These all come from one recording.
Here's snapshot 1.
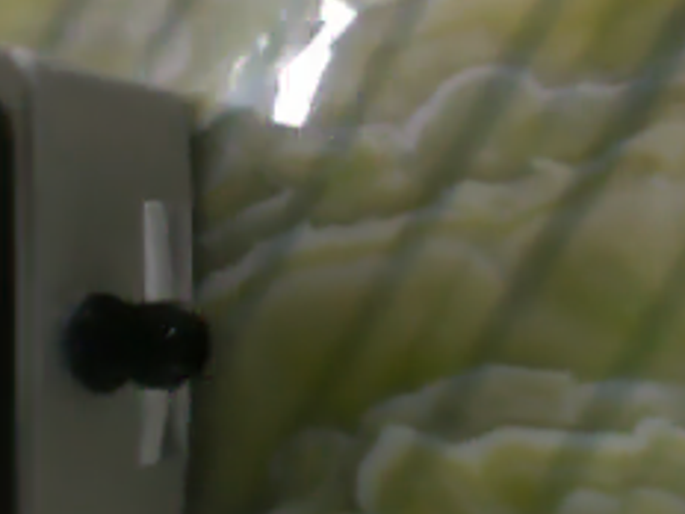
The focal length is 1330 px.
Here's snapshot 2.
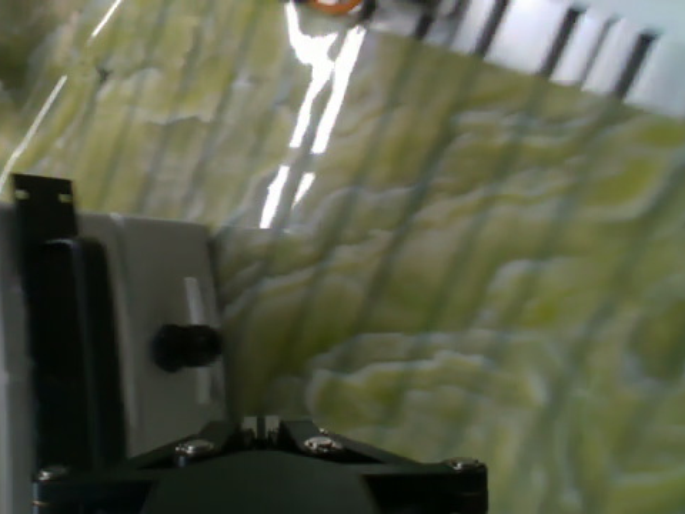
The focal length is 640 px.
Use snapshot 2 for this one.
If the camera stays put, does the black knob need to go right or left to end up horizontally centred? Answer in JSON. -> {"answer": "right"}
